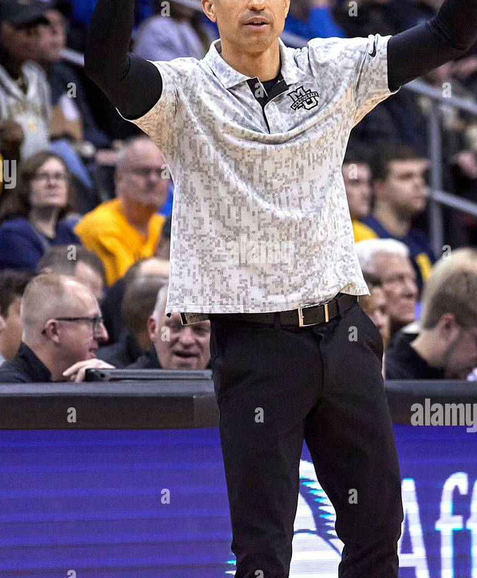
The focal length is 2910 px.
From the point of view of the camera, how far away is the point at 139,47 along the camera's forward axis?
17.5 meters

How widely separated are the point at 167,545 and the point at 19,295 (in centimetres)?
320

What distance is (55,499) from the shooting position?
28.1 ft

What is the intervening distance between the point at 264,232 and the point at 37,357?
3.61m

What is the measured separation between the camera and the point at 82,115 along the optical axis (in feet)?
56.8

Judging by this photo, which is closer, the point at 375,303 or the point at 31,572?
the point at 31,572

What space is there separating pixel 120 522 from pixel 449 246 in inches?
347

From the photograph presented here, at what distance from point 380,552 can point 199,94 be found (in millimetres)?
1154

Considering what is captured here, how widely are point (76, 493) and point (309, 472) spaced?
29.6 inches

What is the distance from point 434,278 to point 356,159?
3.61 m

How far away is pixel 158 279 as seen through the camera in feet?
39.2

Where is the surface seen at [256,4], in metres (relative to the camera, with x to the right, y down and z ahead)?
(0.04, -0.66, 6.76)

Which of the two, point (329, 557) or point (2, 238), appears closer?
point (329, 557)

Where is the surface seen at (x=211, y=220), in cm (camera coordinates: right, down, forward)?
(-6, -16, 677)

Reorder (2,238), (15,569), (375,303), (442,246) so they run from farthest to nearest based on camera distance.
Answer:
(442,246) → (2,238) → (375,303) → (15,569)

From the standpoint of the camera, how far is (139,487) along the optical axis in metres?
8.71

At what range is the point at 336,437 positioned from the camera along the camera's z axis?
6.79m

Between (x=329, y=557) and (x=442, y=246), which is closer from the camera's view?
(x=329, y=557)

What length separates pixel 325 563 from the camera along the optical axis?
886 centimetres

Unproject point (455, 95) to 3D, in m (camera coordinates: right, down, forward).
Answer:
(1.42, -1.27, 19.11)

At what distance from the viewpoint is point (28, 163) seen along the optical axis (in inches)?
566

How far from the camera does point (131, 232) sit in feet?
49.2

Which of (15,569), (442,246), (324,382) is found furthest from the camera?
(442,246)
